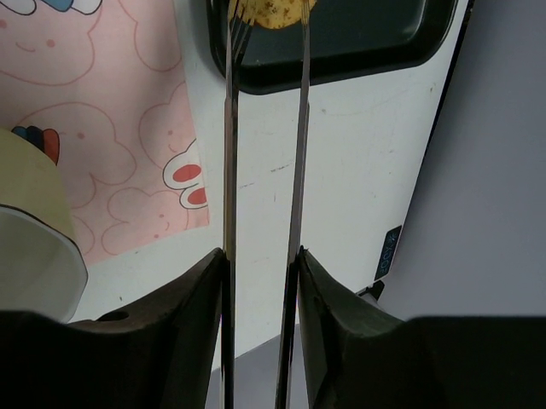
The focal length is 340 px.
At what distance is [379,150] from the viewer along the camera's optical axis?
387 millimetres

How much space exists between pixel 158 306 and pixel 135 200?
205 millimetres

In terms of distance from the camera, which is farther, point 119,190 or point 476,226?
point 476,226

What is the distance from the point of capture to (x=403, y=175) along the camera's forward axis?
441 mm

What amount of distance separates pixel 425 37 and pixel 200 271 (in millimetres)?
326

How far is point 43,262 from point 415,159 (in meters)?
0.421

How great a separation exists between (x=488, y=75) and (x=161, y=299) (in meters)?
0.427

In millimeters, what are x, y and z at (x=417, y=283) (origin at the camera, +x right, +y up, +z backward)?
(229, -117, -528)

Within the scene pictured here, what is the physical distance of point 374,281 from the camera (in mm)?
574

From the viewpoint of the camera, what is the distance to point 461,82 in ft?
1.296

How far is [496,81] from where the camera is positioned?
0.362 metres

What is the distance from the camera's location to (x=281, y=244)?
0.387 metres

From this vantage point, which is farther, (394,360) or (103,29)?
(103,29)

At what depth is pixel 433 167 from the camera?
457mm

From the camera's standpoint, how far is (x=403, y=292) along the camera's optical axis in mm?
557

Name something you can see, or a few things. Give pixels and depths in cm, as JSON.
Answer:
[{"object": "pale yellow cup", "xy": [29, 247], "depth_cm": 12.8}]

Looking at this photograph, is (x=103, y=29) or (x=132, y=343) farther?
(x=103, y=29)

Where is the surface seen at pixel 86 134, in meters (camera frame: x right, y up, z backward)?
(-0.123, 0.050, -0.218)
